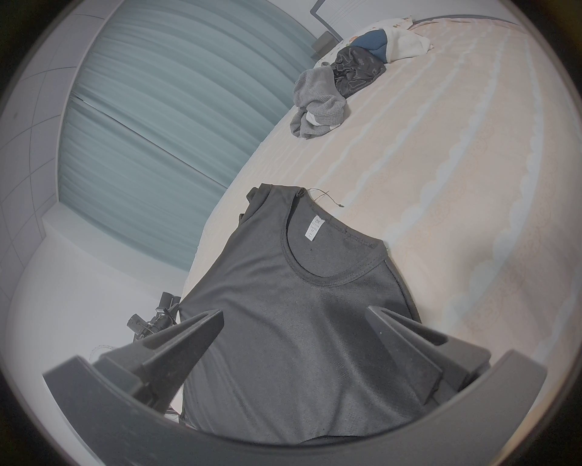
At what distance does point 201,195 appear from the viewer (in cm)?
154.8

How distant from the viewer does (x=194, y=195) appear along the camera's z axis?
4.994 ft

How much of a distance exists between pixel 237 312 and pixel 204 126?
4.900 feet

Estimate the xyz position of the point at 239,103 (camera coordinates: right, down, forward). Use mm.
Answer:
(-427, -1078, 1050)

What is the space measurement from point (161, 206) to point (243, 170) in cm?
126.8

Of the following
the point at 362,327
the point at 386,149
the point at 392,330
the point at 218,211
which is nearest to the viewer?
the point at 392,330

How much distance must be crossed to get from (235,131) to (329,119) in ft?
4.136

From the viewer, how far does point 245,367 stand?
185 millimetres

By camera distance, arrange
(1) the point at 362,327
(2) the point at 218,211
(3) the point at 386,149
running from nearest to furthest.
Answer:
(1) the point at 362,327
(3) the point at 386,149
(2) the point at 218,211

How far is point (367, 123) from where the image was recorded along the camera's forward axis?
21.8 centimetres

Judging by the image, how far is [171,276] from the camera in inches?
79.49

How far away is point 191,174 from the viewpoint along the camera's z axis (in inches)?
53.68

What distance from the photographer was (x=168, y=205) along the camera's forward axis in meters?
1.509

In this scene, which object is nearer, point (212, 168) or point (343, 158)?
point (343, 158)

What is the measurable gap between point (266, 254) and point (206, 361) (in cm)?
29.8

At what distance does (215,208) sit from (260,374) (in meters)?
1.323

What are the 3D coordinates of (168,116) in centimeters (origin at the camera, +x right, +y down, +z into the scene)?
(-104.1, -99.2, 92.9)

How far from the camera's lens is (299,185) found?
29.5cm

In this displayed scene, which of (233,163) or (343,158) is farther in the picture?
(233,163)

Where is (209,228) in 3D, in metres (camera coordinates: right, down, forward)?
(-0.571, -0.032, 1.038)

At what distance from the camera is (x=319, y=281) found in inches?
6.45

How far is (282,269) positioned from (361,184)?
0.153 metres

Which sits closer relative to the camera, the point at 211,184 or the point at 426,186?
the point at 426,186
